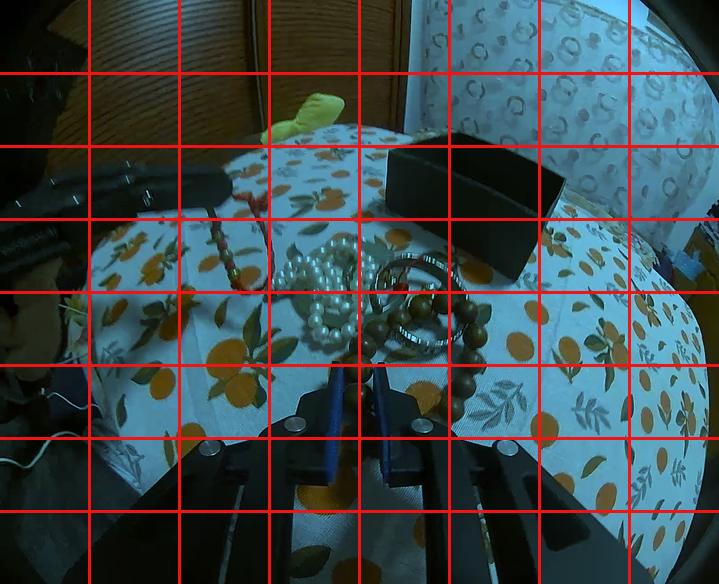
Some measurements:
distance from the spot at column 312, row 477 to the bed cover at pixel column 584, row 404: 16.1 cm
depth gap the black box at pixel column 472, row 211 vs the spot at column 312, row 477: 10.6 cm
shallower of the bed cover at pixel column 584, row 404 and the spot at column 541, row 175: the bed cover at pixel column 584, row 404
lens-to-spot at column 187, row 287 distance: 17.7 cm
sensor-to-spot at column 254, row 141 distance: 48.4 cm
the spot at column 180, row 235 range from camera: 22.0 cm
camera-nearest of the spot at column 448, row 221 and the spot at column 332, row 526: the spot at column 332, row 526
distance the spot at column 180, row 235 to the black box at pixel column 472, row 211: 25.3 cm
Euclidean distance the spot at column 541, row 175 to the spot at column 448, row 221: 13.0 cm
